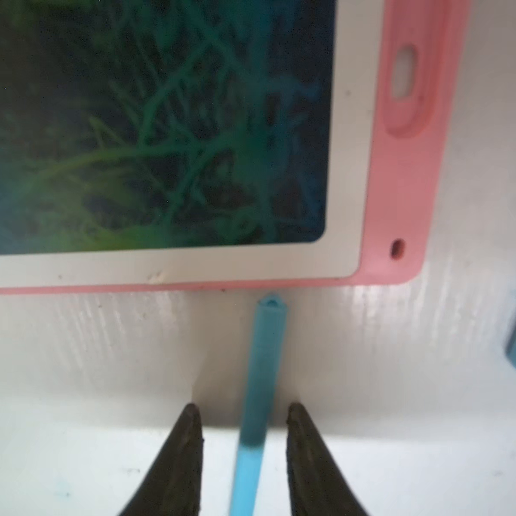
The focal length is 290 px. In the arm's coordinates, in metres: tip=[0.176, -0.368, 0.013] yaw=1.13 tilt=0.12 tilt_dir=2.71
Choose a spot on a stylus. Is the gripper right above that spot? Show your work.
Stylus: pixel (258, 379)
Spot straight below the gripper: (244, 419)
Offset right in the picture ≈ 0.004 m
Offset up in the picture ≈ 0.017 m
Picture right, in the arm's axes = (cos(yaw), sin(yaw)) = (cos(1.13), sin(1.13)) = (0.427, 0.904)
Picture up, in the arm's axes = (-sin(yaw), cos(yaw)) = (-0.904, 0.427)
Move = offset right * picture right + offset up * picture up = 0.004 * (0.427, 0.904) + 0.017 * (-0.904, 0.427) = (-0.014, 0.011) m
Goal = tip + move = (0.176, -0.368) + (-0.014, 0.011) = (0.162, -0.357) m
Distance to move = sqrt((-0.014)^2 + 0.011^2) = 0.018 m
Lined up (within 0.02 m)? 0.018 < 0.02, so yes
